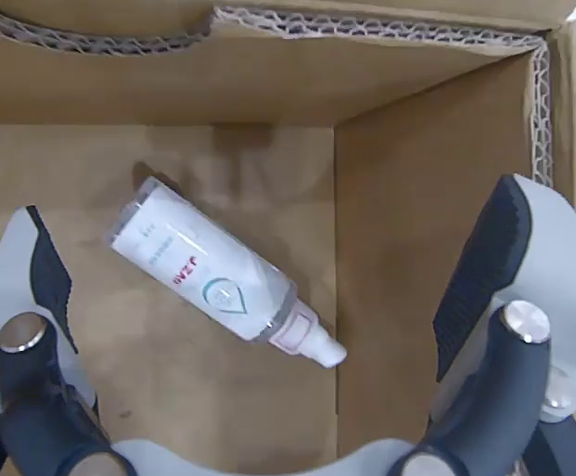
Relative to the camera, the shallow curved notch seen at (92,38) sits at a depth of 116 mm.
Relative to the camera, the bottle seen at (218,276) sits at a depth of 215 mm.
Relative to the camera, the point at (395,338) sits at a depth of 207 mm.
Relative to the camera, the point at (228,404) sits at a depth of 270 mm.
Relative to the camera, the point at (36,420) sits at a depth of 73 mm.
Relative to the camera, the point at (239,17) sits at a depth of 102 mm.
